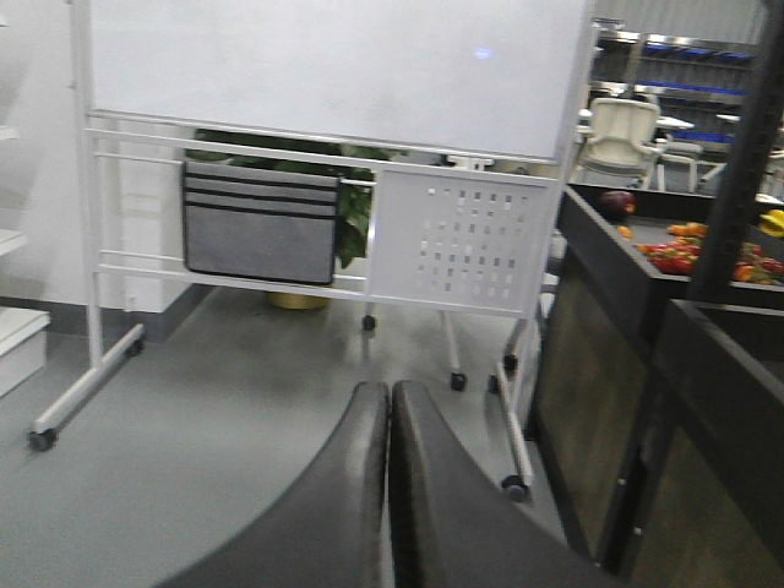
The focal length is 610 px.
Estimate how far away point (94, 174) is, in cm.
157.4
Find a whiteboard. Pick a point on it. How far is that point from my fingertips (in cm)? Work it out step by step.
Where the fingertips would meet: pixel (391, 425), depth ≈ 12.0 cm
Whiteboard: pixel (450, 76), depth ≈ 144.4 cm
Ahead = object depth - fingertip depth = 144.4 - 12.0 = 132.4 cm
Right of the fingertips ≈ 13.9 cm
Down from the fingertips ≈ -49.9 cm
Straight-line distance = √(ahead² + right² + down²) = √(132.4² + 13.9² + (-49.9)²) = 142.2 cm
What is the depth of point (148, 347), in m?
2.084
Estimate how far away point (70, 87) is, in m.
1.852
